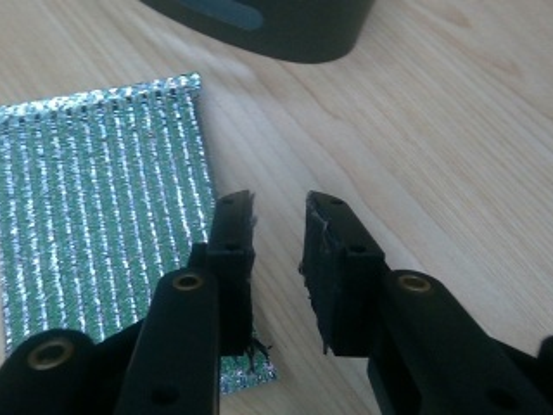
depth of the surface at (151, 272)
Roughly 13.9 cm.

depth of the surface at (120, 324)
Roughly 13.2 cm.

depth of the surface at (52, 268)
Roughly 13.3 cm.

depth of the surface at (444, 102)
Roughly 19.2 cm.

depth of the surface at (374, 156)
Roughly 17.9 cm.

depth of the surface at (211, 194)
Roughly 15.2 cm.

